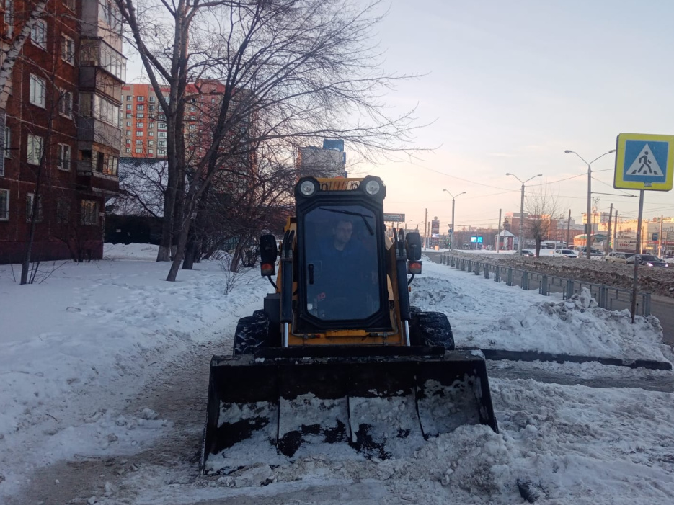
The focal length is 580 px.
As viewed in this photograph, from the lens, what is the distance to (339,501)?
4.38 m

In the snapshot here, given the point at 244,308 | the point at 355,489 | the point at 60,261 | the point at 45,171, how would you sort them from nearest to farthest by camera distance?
the point at 355,489, the point at 244,308, the point at 45,171, the point at 60,261

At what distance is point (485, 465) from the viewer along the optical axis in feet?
15.1

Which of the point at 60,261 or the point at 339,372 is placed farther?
the point at 60,261

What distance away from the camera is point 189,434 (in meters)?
5.92

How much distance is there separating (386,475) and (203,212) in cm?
1889

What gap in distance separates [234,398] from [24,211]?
881 inches

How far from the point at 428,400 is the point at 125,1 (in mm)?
16667

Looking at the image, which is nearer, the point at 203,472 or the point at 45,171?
the point at 203,472

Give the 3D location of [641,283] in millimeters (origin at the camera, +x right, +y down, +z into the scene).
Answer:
(14543, 1478, 27379)

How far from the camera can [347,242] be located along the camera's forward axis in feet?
21.1

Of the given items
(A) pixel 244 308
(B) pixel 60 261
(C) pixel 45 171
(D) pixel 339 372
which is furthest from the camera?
(B) pixel 60 261

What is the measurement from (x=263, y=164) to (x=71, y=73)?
1279 cm

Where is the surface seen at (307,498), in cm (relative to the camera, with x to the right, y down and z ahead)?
(-22, 188, 445)

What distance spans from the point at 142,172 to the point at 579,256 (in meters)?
60.6

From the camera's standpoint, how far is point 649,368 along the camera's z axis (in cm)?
916

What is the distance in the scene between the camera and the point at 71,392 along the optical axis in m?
6.98

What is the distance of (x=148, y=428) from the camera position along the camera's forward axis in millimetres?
6059

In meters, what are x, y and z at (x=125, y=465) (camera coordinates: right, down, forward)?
(-1.84, 1.85, 5.11)

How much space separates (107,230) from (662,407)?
49023mm

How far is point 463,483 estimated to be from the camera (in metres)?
4.51

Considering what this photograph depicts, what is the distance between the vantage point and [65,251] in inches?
1134
